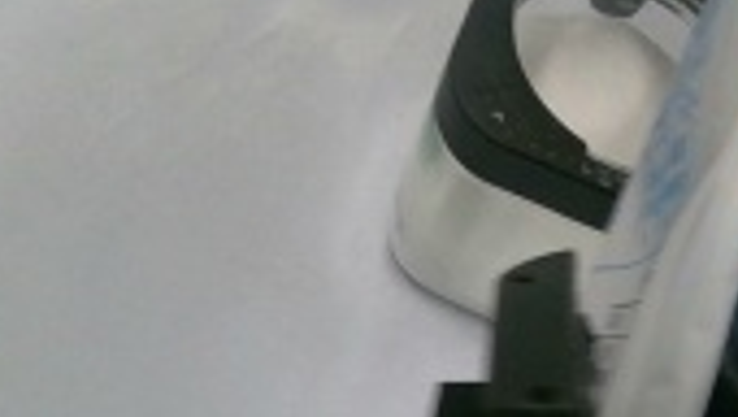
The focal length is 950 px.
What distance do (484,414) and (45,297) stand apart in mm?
180

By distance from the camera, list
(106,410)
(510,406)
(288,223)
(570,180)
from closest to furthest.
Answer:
(510,406)
(570,180)
(106,410)
(288,223)

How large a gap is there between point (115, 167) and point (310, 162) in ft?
0.160

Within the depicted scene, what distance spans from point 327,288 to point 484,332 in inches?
1.67

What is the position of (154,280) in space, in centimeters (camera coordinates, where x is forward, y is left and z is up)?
(24.4, 5.1, -1.8)

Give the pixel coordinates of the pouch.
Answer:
(709, 167)

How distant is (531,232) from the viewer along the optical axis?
206 millimetres

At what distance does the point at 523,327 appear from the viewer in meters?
0.092

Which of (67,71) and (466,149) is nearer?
(466,149)

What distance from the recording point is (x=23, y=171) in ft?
0.831

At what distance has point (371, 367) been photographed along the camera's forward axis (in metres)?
0.241

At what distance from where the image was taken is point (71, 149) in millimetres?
258

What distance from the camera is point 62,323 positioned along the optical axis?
9.33 inches

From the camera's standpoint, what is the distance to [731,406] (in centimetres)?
7.9

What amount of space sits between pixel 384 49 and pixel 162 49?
2.38 inches

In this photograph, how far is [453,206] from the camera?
0.220 meters

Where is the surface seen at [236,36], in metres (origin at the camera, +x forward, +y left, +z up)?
(0.280, 0.035, 0.047)

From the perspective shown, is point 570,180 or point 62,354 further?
point 62,354
